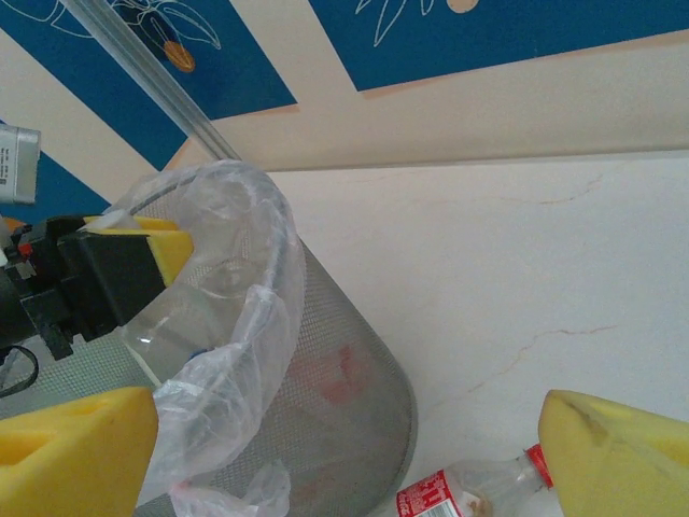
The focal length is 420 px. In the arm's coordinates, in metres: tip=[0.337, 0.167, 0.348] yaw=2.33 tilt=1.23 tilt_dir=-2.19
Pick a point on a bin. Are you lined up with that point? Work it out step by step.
Bin: pixel (350, 393)
Where the gripper would land if lowered straight down: below the image
Gap right in the image ≈ -0.094 m
Gap up in the image ≈ 0.094 m
Image right, in the arm's axes = (cos(yaw), sin(yaw)) = (cos(2.33), sin(2.33)) = (-0.688, 0.725)
Image up, in the arm's axes = (-sin(yaw), cos(yaw)) = (-0.725, -0.688)
Move = gap right × image right + gap up × image up = -0.094 × (-0.688, 0.725) + 0.094 × (-0.725, -0.688) = (-0.003, -0.133) m
Goal = tip + move = (0.337, 0.167) + (-0.003, -0.133) = (0.334, 0.034) m
Length of the move = √((-0.003)² + (-0.133)²) = 0.133 m
Lined up (within 0.02 m)? 0.133 ≥ 0.02, so no
